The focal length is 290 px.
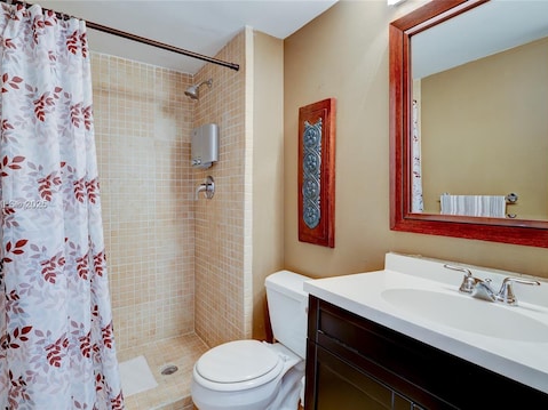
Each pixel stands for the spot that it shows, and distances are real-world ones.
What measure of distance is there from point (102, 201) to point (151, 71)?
3.59ft

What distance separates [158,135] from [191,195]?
1.83ft

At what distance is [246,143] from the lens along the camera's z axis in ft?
5.85

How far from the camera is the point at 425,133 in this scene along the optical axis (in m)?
1.28

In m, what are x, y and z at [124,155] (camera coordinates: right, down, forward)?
(-1.15, -0.38, 2.16)

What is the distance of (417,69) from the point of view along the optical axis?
4.20ft

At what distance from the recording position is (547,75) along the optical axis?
3.14 ft

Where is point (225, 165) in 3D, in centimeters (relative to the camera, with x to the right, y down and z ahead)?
(-34, -28, 199)

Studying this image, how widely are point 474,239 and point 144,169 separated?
7.08 ft

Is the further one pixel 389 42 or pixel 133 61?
pixel 133 61

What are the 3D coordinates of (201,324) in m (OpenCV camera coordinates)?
(-0.60, 0.99, 2.34)

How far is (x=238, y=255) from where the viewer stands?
6.04 ft

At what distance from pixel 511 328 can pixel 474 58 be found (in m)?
0.97

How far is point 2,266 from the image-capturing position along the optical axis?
45.6 inches

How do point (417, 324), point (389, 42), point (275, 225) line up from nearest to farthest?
point (417, 324) < point (389, 42) < point (275, 225)

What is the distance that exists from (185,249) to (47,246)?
1271 millimetres

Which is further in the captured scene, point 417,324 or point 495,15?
point 495,15

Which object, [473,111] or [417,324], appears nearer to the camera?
[417,324]

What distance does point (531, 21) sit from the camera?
987 millimetres

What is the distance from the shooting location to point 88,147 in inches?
52.8

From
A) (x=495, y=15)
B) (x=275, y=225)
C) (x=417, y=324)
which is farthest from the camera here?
(x=275, y=225)

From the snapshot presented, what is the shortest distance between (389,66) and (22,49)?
163cm

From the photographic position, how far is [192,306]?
8.07 ft
